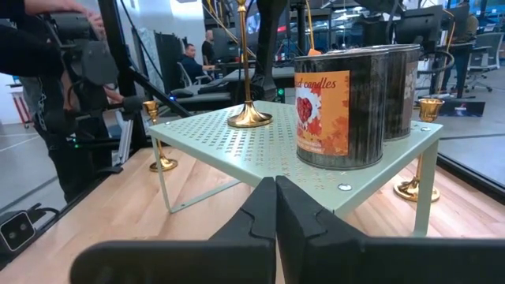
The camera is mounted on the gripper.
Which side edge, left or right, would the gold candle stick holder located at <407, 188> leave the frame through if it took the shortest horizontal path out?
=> right
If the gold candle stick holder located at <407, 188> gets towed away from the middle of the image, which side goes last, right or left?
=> left
